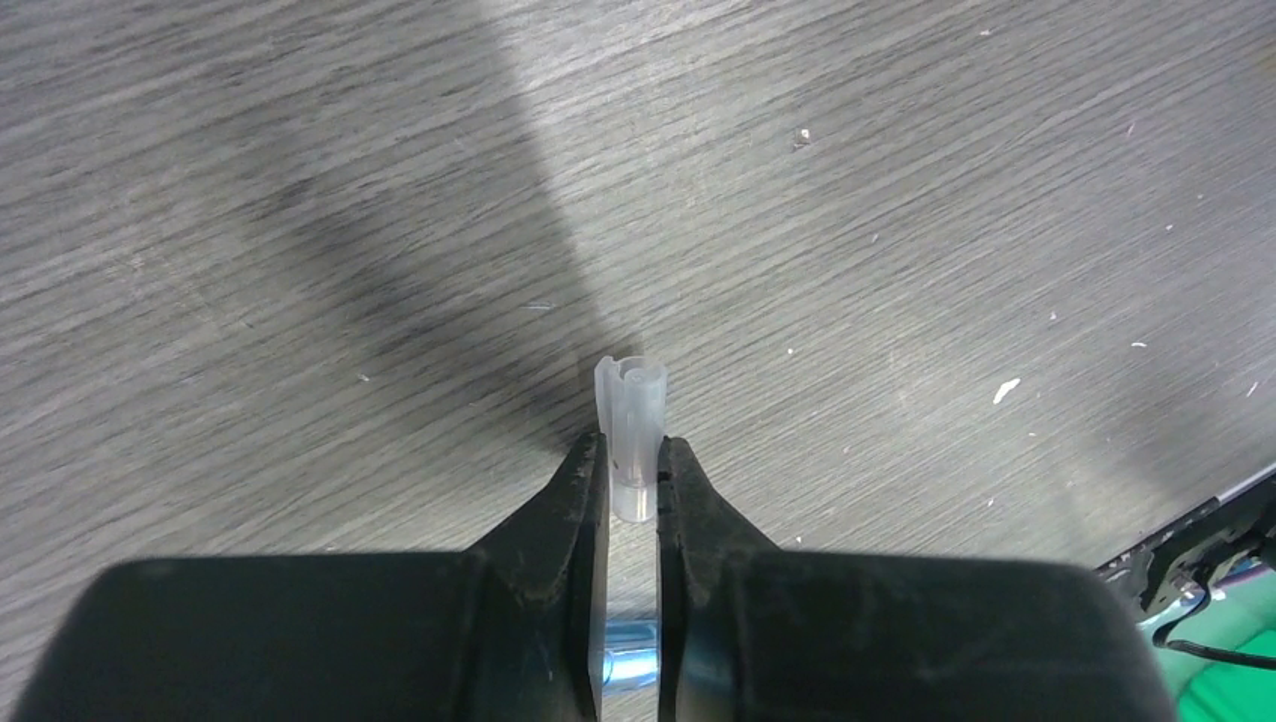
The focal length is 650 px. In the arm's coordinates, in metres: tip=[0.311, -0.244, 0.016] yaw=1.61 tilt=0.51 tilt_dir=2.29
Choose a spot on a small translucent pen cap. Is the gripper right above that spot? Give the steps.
Small translucent pen cap: at (631, 379)
Where the gripper would land: (623, 436)
Gap right in the image: about 0.000 m
Gap up in the image: about 0.019 m
Image right, in the arm's axes = (cos(yaw), sin(yaw)) = (cos(1.61), sin(1.61)) = (-0.039, 0.999)
Image up, in the arm's axes = (-sin(yaw), cos(yaw)) = (-0.999, -0.039)
Move = gap right * image right + gap up * image up = 0.000 * (-0.039, 0.999) + 0.019 * (-0.999, -0.039) = (-0.019, -0.001) m
Target = tip + move = (0.311, -0.244) + (-0.019, -0.001) = (0.292, -0.245) m
Distance to move = sqrt((-0.019)^2 + (-0.001)^2) = 0.019 m
Lined up (within 0.02 m)? 0.019 < 0.02, so yes
